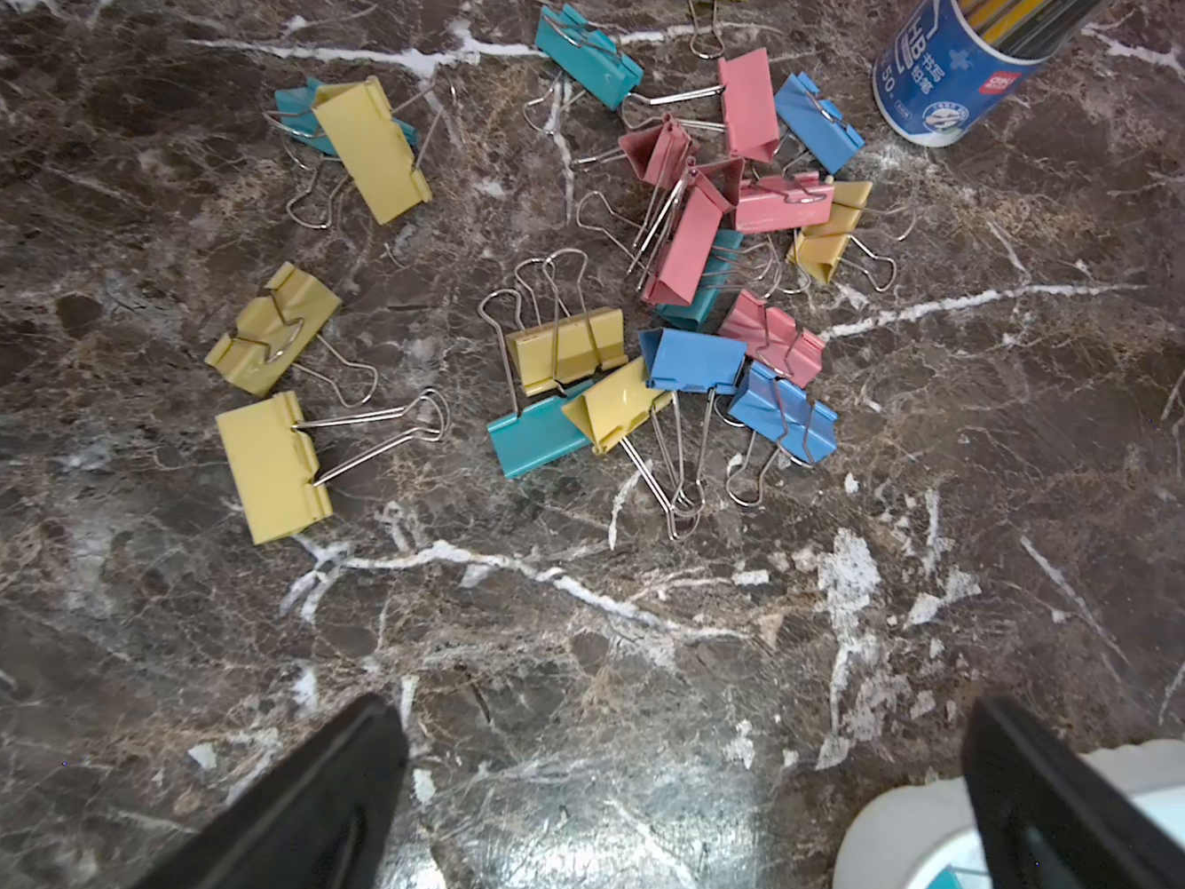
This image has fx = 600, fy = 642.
A box must be placed so both the yellow clip @ (350, 107) and the pink clip @ (746, 74) are to its right in the image. Which one should it sit just beside, the yellow clip @ (350, 107) or the pink clip @ (746, 74)?
a: the yellow clip
b: the pink clip
Answer: a: the yellow clip
If the yellow clip @ (350, 107) swapped spots with whatever lies at the centre of the frame, would the yellow clip @ (350, 107) head right or left?
a: left
b: right
Answer: b: right
